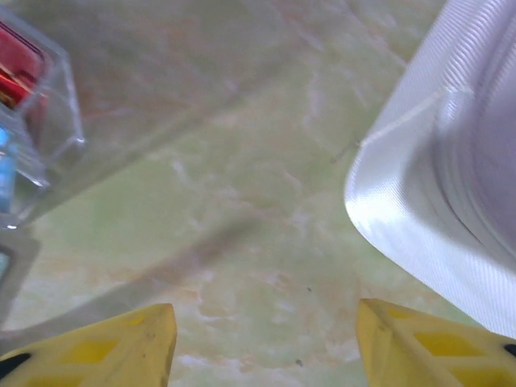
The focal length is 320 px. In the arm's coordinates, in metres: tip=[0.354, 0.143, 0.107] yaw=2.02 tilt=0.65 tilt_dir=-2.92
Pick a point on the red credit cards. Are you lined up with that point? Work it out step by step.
Red credit cards: pixel (18, 68)
Going straight down, the gripper lands at: (238, 288)
Gap right in the picture ≈ -0.098 m
Gap up in the picture ≈ 0.097 m
Picture right, in the arm's axes = (cos(yaw), sin(yaw)) = (cos(2.02), sin(2.02)) = (-0.434, 0.901)
Picture up, in the arm's axes = (-sin(yaw), cos(yaw)) = (-0.901, -0.434)
Move = gap right * picture right + gap up * picture up = -0.098 * (-0.434, 0.901) + 0.097 * (-0.901, -0.434) = (-0.045, -0.130) m
Target = tip + move = (0.354, 0.143) + (-0.045, -0.130) = (0.309, 0.013) m
Length of the move = sqrt((-0.045)^2 + (-0.130)^2) = 0.138 m
Lined up (within 0.02 m)? 0.138 >= 0.02, so no
